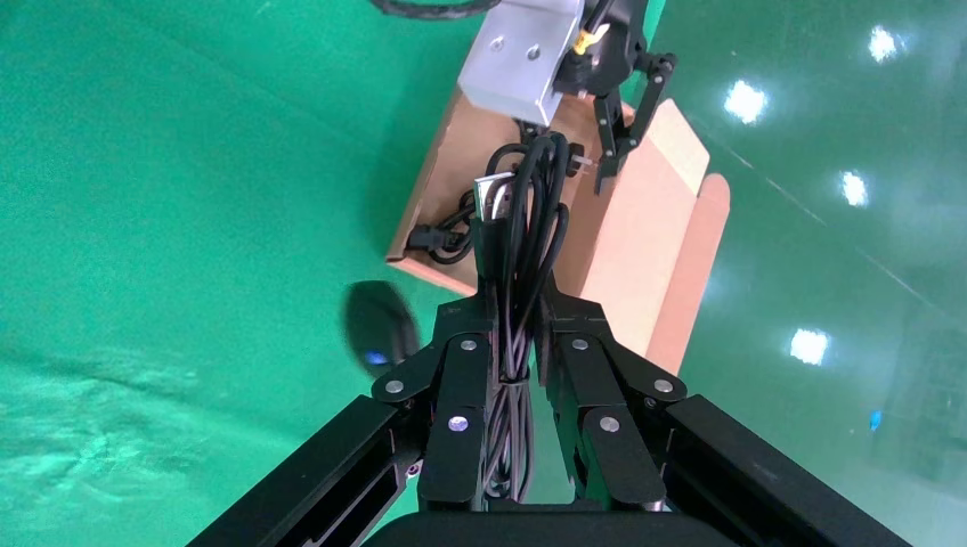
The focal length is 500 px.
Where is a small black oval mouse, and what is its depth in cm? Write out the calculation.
Location: (381, 325)
Opposite edges: (348, 339), (408, 309)
Span in the image = √((408 - 348)² + (339 - 309)²) = 67 px
True span ≈ 6.0 cm
Distance from the camera = focal length · true span / span in the image = 500 · 6.0 / 67 = 44.8 cm
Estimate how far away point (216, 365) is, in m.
0.396
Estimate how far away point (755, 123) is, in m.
0.687
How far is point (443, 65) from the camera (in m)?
0.470
